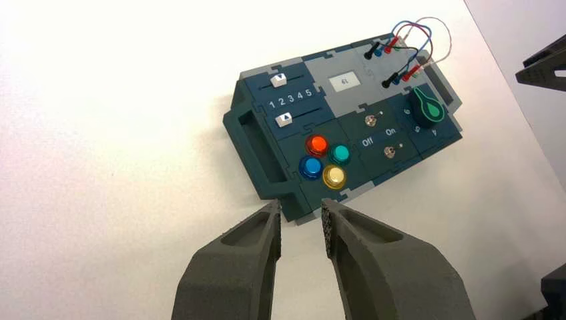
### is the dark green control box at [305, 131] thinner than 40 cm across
yes

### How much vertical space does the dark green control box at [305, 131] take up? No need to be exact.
11 cm

